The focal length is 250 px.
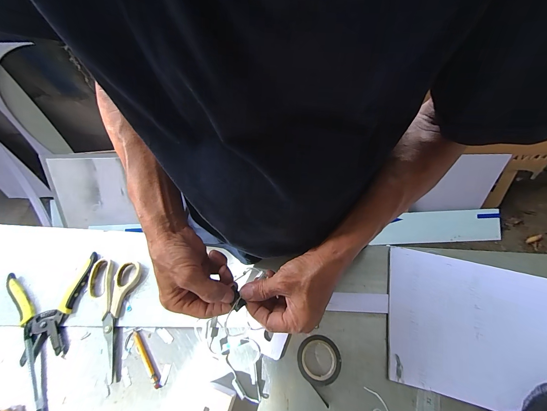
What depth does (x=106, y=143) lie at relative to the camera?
1.23 metres

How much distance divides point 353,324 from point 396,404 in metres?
0.10

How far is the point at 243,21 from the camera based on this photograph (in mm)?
154

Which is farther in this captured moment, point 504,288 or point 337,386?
point 504,288

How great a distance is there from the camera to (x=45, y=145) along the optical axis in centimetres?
114.5

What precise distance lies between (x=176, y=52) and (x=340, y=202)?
210 mm

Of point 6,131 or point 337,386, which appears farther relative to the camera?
point 6,131

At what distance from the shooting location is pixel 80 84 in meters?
0.96

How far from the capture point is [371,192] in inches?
12.03

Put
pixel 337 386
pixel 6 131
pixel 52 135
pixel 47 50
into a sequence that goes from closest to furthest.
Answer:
pixel 337 386 → pixel 47 50 → pixel 52 135 → pixel 6 131

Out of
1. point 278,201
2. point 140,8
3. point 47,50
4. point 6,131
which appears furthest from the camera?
point 6,131

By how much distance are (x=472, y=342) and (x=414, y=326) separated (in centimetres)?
7.8

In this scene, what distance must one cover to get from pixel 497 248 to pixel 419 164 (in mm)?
1323

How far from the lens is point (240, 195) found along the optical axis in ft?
0.88

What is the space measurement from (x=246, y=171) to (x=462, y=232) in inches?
54.28

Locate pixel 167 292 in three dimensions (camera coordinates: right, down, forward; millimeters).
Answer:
(-121, 99, 284)

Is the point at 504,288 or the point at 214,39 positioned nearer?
the point at 214,39

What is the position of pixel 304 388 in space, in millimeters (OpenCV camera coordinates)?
(42, 253, 346)

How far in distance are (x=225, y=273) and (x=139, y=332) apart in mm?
201

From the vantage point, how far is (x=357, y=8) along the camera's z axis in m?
0.15

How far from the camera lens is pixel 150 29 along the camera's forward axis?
6.60 inches

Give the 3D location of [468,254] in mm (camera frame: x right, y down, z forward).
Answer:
(340, 85, 433)

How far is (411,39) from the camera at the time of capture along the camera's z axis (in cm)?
17.2
